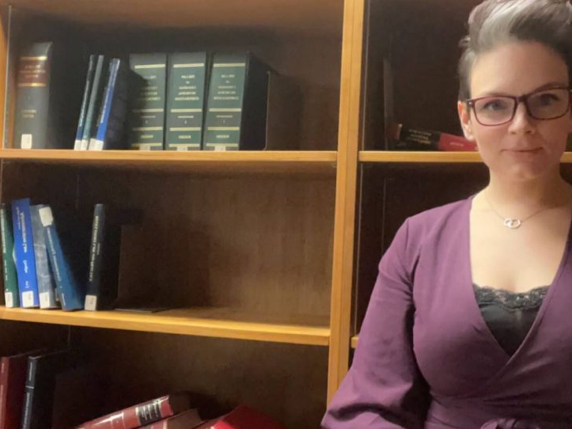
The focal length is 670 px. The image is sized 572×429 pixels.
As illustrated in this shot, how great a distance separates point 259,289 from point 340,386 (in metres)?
0.56

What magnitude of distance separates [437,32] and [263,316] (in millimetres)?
722

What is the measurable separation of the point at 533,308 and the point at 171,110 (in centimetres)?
86

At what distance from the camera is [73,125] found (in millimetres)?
1534

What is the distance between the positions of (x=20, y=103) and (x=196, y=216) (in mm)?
461

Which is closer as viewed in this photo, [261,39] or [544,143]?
[544,143]

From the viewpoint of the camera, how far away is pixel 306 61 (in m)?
1.57

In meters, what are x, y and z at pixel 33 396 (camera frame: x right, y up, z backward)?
(-0.53, -0.39, -1.45)

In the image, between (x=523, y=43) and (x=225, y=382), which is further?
(x=225, y=382)

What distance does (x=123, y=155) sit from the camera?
133 centimetres

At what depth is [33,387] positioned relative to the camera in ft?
4.76

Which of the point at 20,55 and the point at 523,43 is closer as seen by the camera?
the point at 523,43

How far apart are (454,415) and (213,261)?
813 millimetres

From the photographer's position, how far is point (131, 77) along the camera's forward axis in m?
1.44

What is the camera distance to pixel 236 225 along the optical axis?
1.61 m

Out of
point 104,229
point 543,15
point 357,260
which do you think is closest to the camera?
point 543,15

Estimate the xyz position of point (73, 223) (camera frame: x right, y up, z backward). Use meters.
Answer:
(-0.46, -0.02, -1.49)

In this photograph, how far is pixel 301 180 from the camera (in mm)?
1570

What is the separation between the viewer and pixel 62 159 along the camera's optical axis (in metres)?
1.39

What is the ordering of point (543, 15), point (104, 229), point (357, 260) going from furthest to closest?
point (104, 229) → point (357, 260) → point (543, 15)

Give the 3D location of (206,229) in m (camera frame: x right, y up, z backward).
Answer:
(-0.19, -0.04, -1.64)

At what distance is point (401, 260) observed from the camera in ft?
3.41

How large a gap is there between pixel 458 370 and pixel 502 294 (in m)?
0.12
